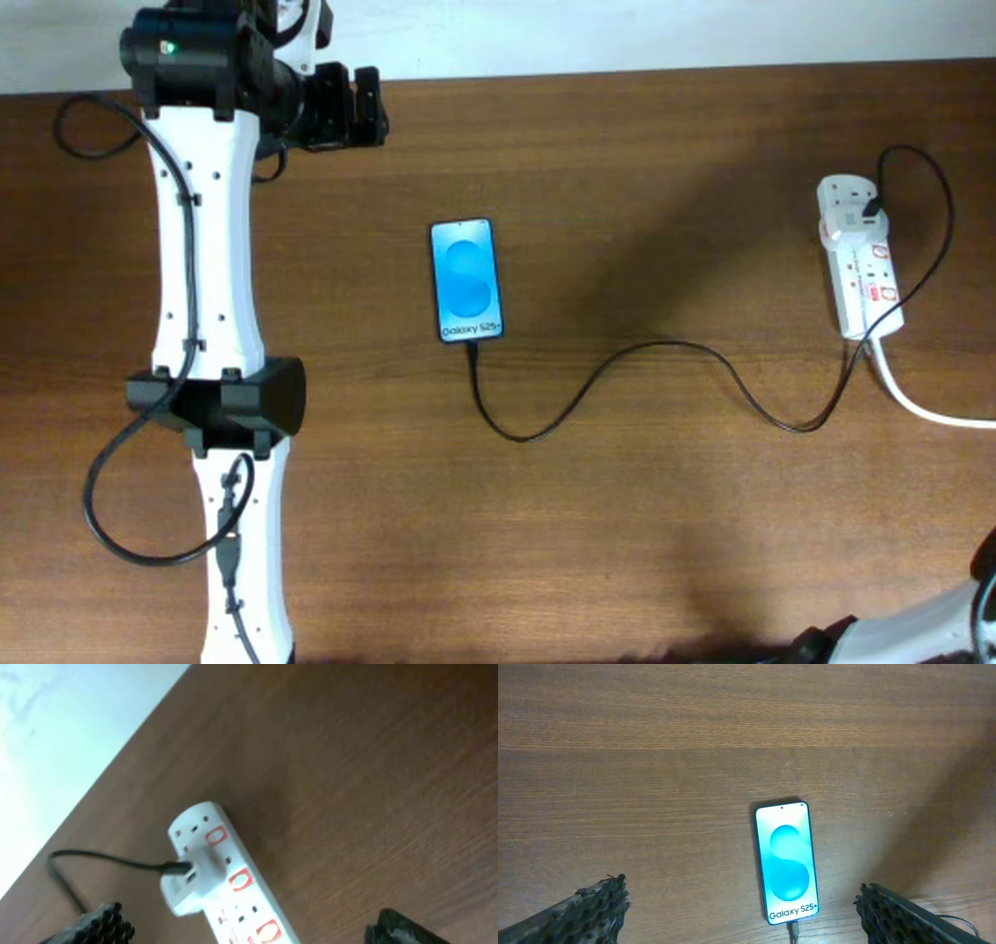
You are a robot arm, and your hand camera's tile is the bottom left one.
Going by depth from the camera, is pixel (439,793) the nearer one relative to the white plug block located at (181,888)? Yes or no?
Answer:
Yes
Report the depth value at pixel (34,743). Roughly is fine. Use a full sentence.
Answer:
The estimated depth of pixel (34,743) from the camera is 40 cm.
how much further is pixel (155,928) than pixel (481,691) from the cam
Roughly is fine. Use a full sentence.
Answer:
The distance from the camera to pixel (155,928) minus the distance to pixel (481,691) comes out to 13 cm.
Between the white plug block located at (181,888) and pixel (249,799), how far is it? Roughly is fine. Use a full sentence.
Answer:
A string stretched from pixel (249,799) to the white plug block located at (181,888) would measure 12 cm.
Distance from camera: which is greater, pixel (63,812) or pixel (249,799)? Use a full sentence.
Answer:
Comparing pixel (249,799) and pixel (63,812), the more distant object is pixel (63,812).
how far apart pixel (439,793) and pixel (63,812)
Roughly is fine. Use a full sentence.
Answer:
As the crow flies, pixel (439,793) to pixel (63,812) is 55 cm.
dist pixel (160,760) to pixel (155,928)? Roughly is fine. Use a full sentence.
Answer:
Between pixel (160,760) and pixel (155,928), the distance is 23 cm.
